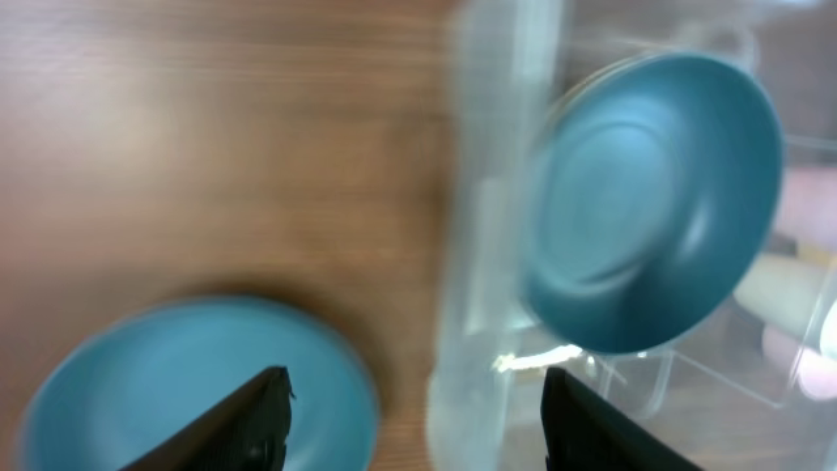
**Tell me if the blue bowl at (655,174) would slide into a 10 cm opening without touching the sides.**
No.

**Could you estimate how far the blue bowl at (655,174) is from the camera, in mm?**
315 mm.

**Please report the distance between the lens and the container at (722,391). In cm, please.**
42.8 cm.

